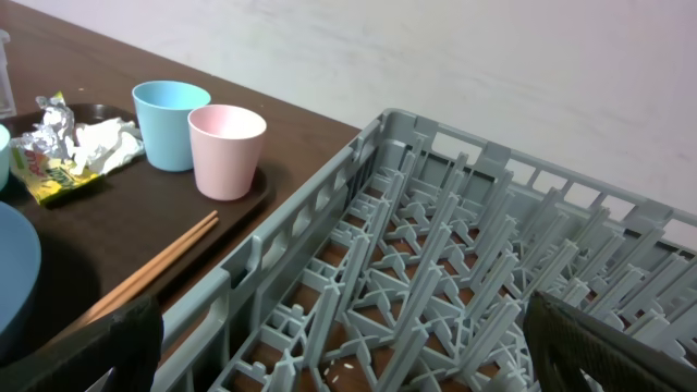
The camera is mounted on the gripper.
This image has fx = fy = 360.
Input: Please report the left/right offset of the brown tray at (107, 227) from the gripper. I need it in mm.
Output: For the brown tray: 215 mm to the left.
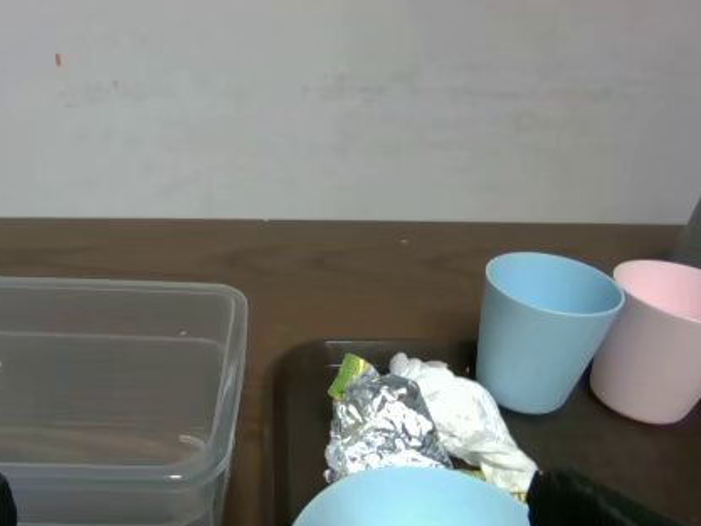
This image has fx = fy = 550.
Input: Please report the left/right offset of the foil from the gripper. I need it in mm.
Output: For the foil: 59 mm to the right.
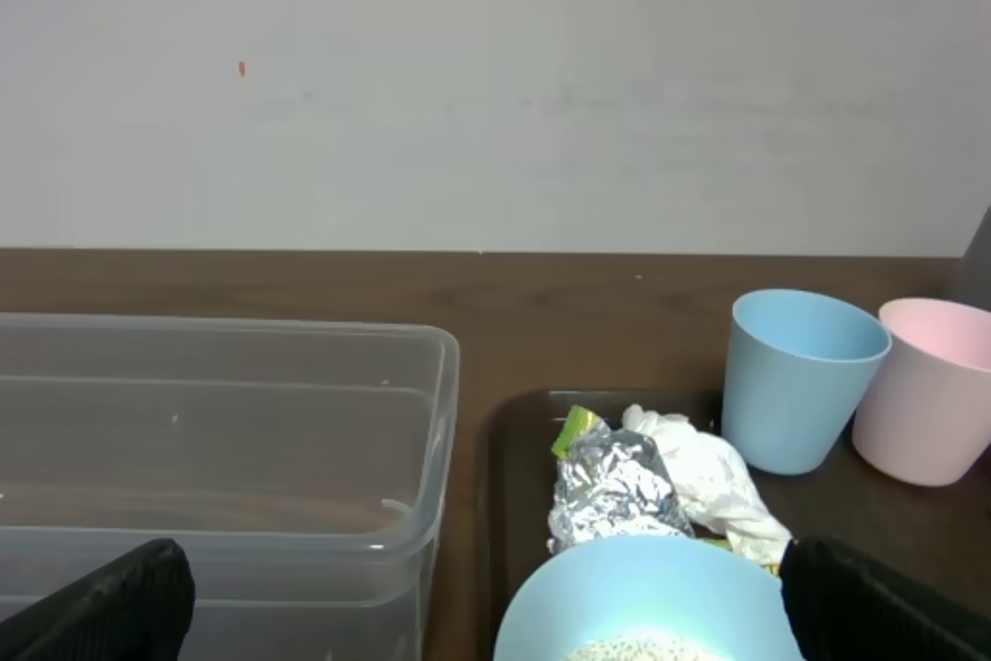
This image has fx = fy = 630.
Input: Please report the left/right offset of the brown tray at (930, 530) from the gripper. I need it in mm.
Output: For the brown tray: 223 mm to the right.
